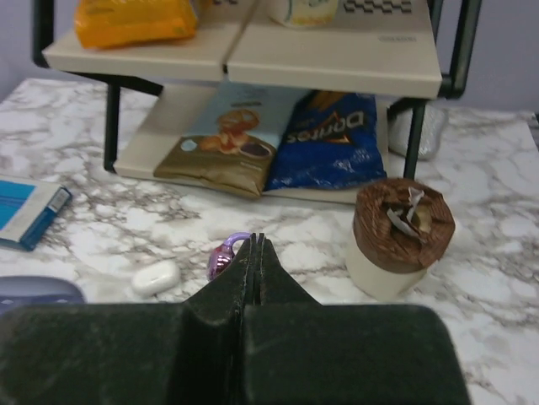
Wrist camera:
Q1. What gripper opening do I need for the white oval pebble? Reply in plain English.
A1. 3.8 centimeters wide.

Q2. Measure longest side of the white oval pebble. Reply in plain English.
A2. Estimated 6.4 centimeters.

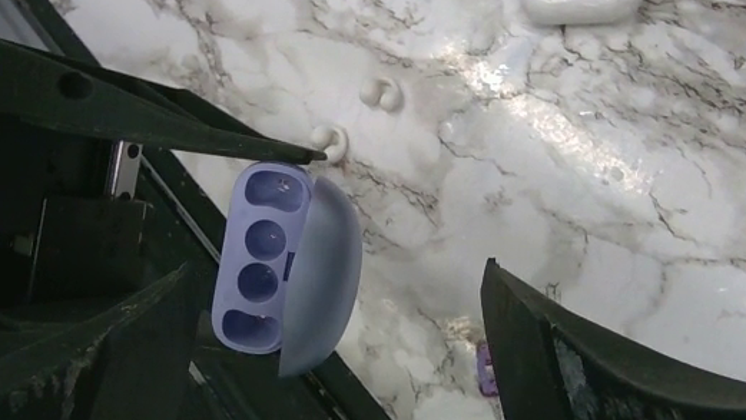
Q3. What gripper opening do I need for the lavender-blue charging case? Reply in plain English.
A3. 4.4 centimeters wide.

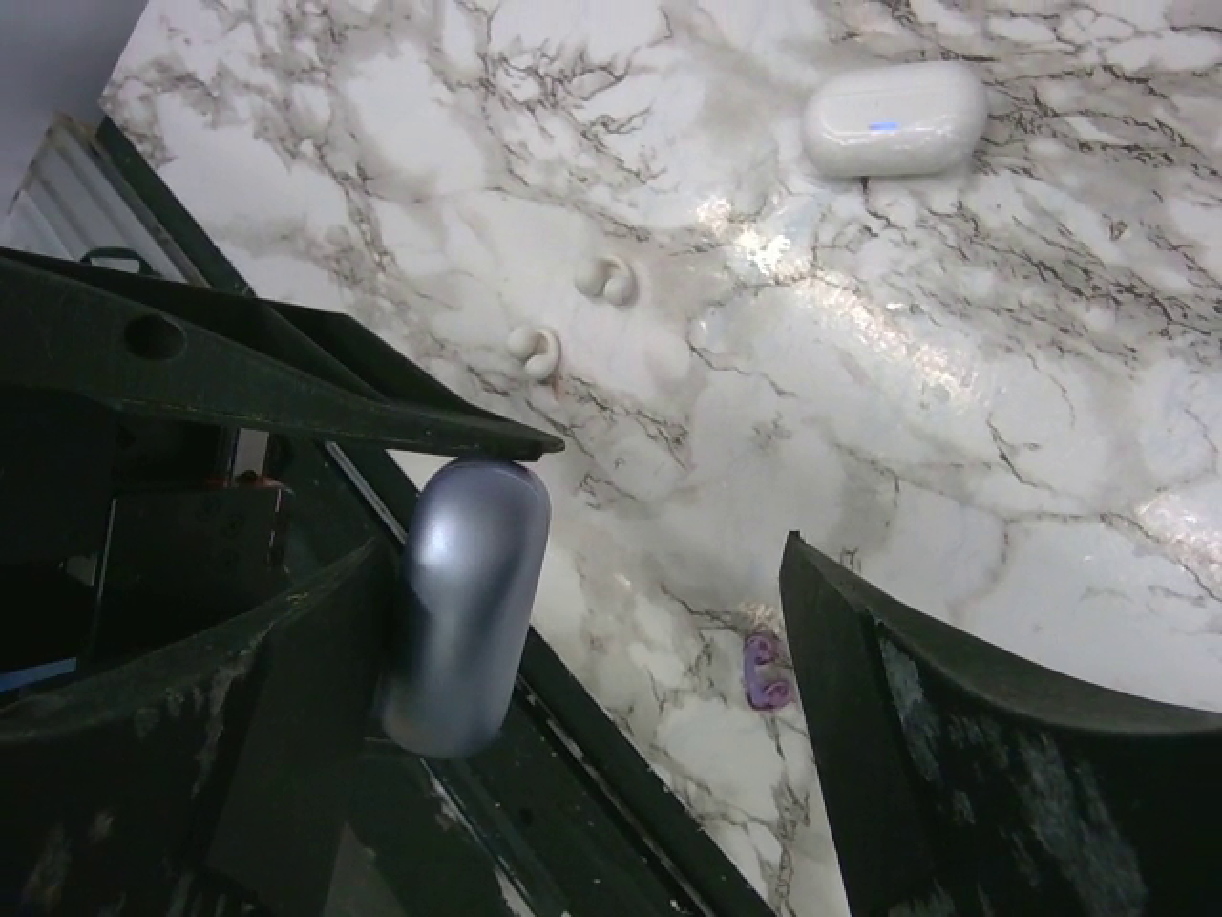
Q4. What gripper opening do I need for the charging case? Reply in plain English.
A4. 3.9 centimeters wide.

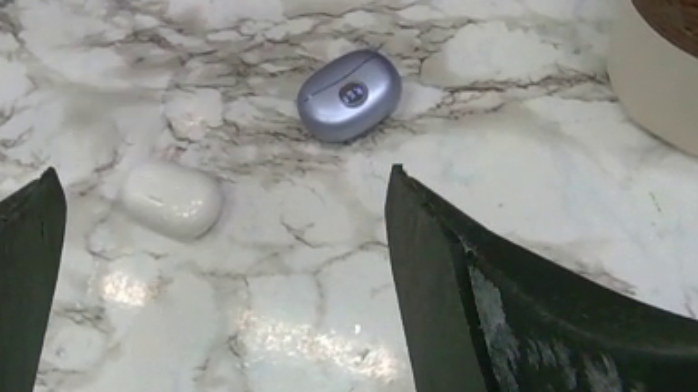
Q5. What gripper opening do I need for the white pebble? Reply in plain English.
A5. 4.2 centimeters wide.

